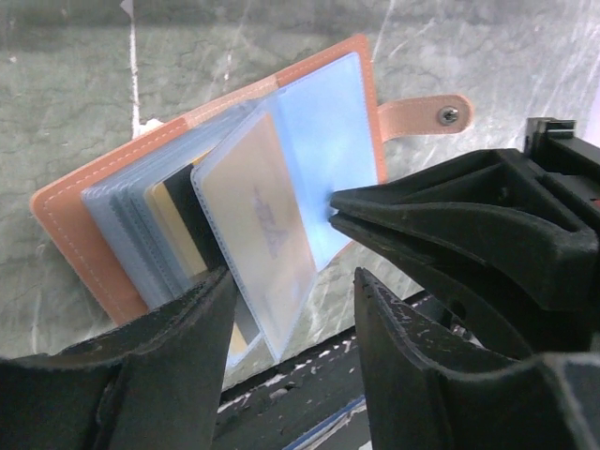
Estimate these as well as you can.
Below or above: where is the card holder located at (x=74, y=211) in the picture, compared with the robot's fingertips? above
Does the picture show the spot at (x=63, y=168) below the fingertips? no
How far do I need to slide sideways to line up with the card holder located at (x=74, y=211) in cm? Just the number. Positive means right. -7.0
